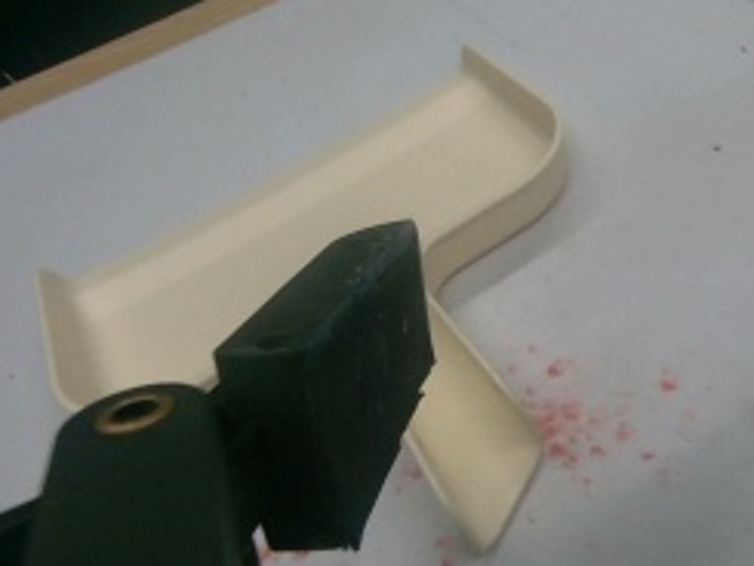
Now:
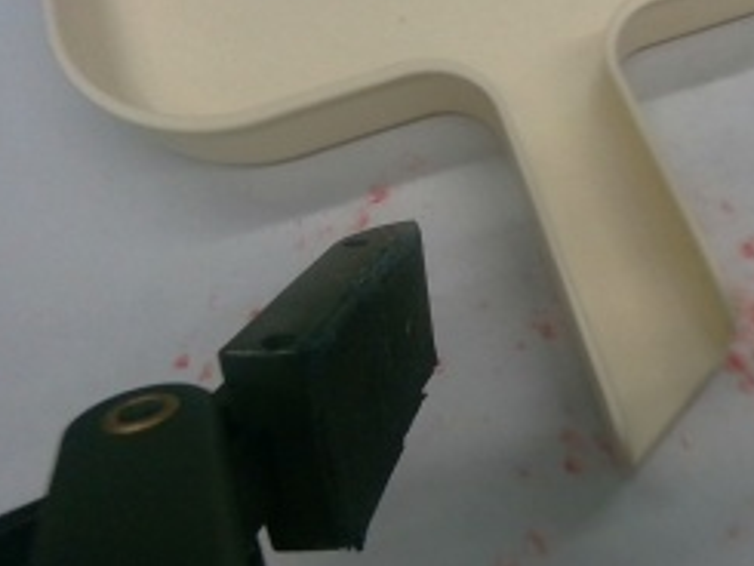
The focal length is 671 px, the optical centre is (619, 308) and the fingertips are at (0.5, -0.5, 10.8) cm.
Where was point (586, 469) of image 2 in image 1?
[458, 562]
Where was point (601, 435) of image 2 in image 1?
[464, 533]
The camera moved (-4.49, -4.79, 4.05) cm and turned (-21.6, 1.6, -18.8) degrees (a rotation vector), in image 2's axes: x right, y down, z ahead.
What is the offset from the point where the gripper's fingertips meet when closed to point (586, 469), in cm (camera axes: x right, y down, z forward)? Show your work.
Match in image 1: (458, 562)
Lens distortion: small
Without the rotation = (458, 562) rotated by (21.6, -1.6, 18.8) degrees = (417, 239)
Disparity in y = 239 - 469 = -230 px
Pixels from centre = 239 - 308 = -69 px
Depth = (focal length * move down - pixels from centre * move ahead) / disparity = (671 * (-4.79) - (-69) * 4.05) / (-230) = (-3214.09 - (-279.45)) / (-230) = -2934.64 / (-230) = 12.8 cm
Right of the camera = (x - centre x) * depth / focal length = (586 - 619) * 12.8 / 671 = -0.6 cm
Down from the camera = (y - centre y) * depth / focal length = (469 - 308) * 12.8 / 671 = 3.1 cm
From the fingertips = (right, down, depth) - fingertips = (-0.6, 3.1, 12.8) - (0.5, -0.5, 10.8) = (-1.1, 3.6, 2.0) cm
Is that point where the fingertips would close? no
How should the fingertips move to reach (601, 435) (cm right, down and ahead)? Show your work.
Match in image 1: (464, 533)
Lens distortion: small
Without the rotation = (464, 533) rotated by (21.6, -1.6, 18.8) degrees = (429, 215)
Disparity in y = 215 - 435 = -220 px
Pixels from centre = 215 - 308 = -93 px
Depth = (focal length * move down - pixels from centre * move ahead) / disparity = (671 * (-4.79) - (-93) * 4.05) / (-220) = (-3214.09 - (-376.65)) / (-220) = -2837.44 / (-220) = 12.9 cm
Right of the camera = (x - centre x) * depth / focal length = (601 - 619) * 12.9 / 671 = -0.3 cm
Down from the camera = (y - centre y) * depth / focal length = (435 - 308) * 12.9 / 671 = 2.4 cm
From the fingertips = (right, down, depth) - fingertips = (-0.3, 2.4, 12.9) - (0.5, -0.5, 10.8) = (-0.8, 2.9, 2.1) cm
Is that point where the fingertips would close? no
